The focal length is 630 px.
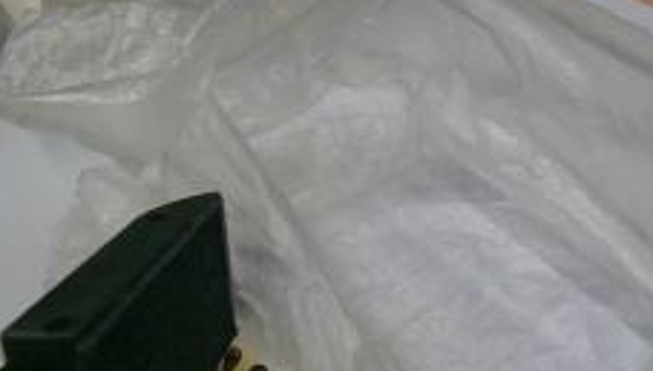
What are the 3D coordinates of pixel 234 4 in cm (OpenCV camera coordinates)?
(-3.2, -6.5, 23.1)

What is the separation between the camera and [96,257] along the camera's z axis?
0.081 metres

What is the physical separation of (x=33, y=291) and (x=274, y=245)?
0.141 meters

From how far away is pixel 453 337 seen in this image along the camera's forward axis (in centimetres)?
23.5

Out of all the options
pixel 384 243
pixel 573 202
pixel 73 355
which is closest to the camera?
pixel 73 355

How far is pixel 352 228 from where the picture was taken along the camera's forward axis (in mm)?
285

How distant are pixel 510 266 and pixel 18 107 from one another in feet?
0.609

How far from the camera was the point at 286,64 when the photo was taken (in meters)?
0.289

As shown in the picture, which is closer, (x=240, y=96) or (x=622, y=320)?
(x=622, y=320)

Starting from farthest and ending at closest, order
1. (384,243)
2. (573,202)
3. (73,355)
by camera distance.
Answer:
(384,243) > (573,202) > (73,355)

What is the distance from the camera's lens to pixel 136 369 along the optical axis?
72 millimetres

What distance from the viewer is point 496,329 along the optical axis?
0.235 metres

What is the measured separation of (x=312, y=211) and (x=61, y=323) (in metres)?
0.230

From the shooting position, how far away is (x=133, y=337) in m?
0.071

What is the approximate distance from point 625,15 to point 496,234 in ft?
0.842

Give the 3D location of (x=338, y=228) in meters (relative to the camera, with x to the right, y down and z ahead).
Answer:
(0.006, 0.019, 0.286)

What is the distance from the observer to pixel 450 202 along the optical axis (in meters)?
0.291

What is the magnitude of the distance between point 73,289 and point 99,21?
20.3 cm

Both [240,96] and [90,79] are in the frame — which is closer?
[90,79]

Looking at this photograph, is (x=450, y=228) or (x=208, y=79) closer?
(x=208, y=79)

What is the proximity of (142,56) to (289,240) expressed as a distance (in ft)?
0.349

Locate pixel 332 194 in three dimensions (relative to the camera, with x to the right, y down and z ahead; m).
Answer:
(0.004, 0.004, 0.301)

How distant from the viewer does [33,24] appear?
9.76 inches
